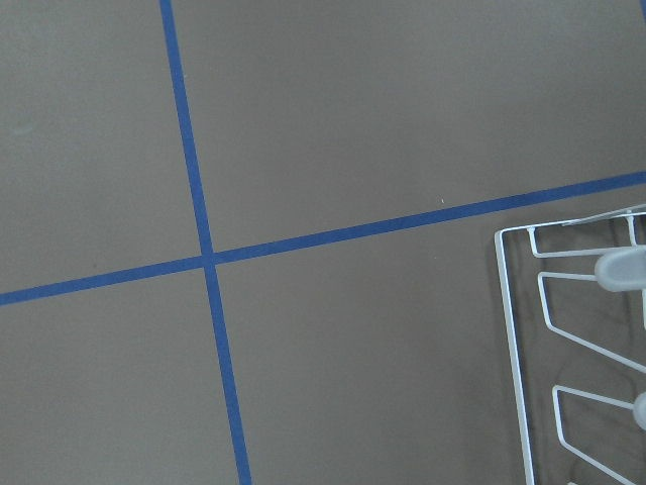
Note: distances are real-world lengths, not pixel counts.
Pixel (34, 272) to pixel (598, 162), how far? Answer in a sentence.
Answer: Measured point to point, pixel (34, 272) and pixel (598, 162) are 48.6 cm apart.
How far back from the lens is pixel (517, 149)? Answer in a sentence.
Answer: Looking through the camera, pixel (517, 149) is about 39.0 cm away.
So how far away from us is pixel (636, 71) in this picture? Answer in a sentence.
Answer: The depth of pixel (636, 71) is 38.8 cm.
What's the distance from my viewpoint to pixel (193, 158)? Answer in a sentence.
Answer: The z-distance from the camera to pixel (193, 158) is 40.4 cm.
